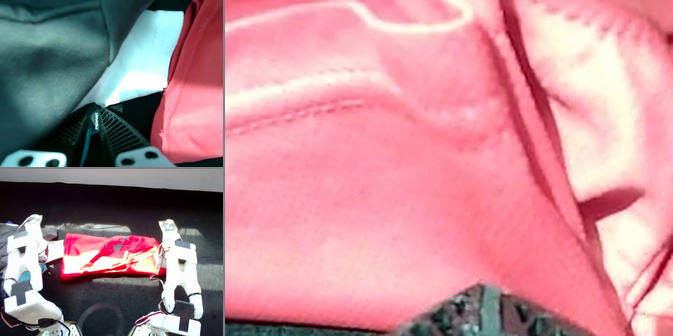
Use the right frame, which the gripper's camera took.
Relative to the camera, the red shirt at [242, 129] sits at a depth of 0.150 metres.
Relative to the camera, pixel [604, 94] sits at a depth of 0.139 metres.
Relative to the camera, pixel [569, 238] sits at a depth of 0.141 metres.
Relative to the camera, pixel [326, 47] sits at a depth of 0.145 metres.
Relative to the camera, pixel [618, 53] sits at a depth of 0.136 metres.
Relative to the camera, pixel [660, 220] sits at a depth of 0.140 metres.
